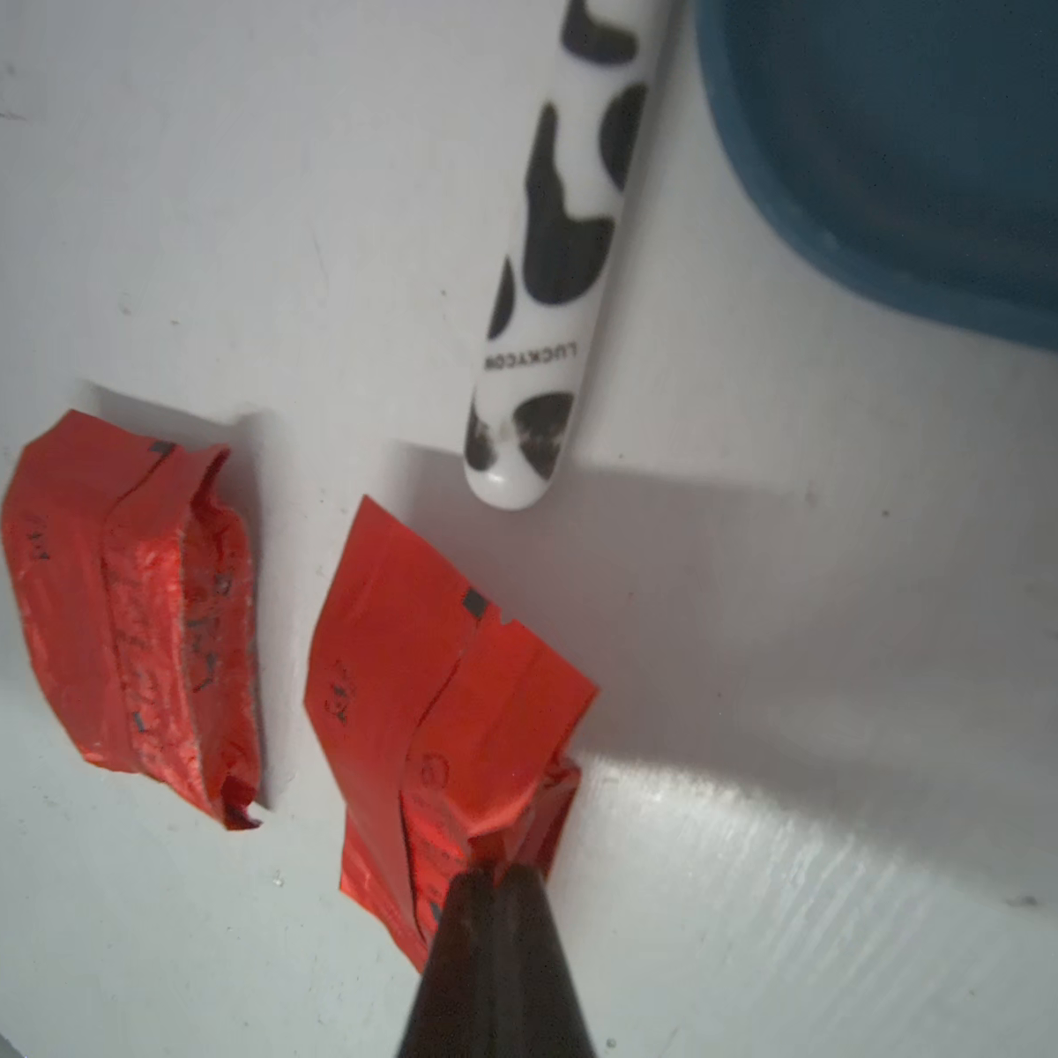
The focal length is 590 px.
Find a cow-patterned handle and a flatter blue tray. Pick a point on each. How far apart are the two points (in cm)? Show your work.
Cow-patterned handle: pixel (551, 284), depth ≈ 8.4 cm
Flatter blue tray: pixel (1004, 163), depth ≈ 6.9 cm
Offset in the image plane ≈ 5.0 cm
Depth offset = 8.4 - 6.9 = 1.5 cm
Straight-line distance = √(offset in the image plane² + depth offset²) = √(5.0² + 1.5²) = 5.2 cm
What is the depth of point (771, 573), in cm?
9.3
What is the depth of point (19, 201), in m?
0.142
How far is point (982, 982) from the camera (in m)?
0.096
